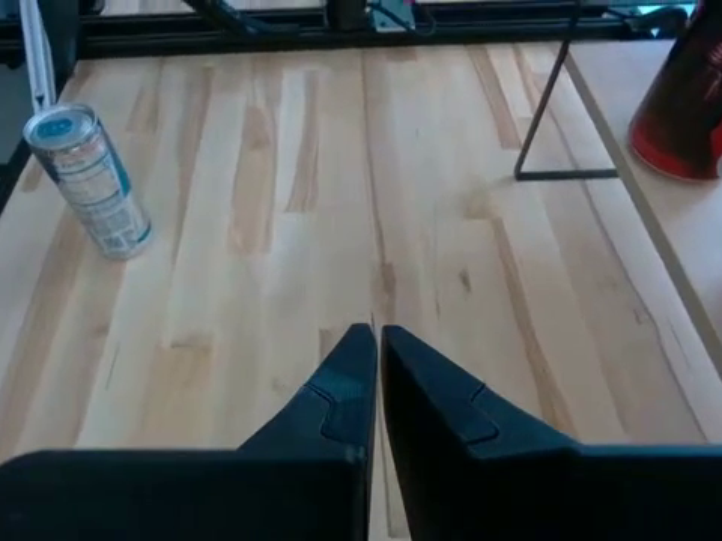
Measured from the camera, the point at (411, 427) is 7.9 cm away.
The point at (146, 48) sits deeper in the scene than the point at (182, 221), by 16.4 cm.
The distance from the camera to the point at (569, 221) is 47.4 cm.
Between the point at (57, 119) and the point at (367, 215), the lens is nearest to the point at (57, 119).
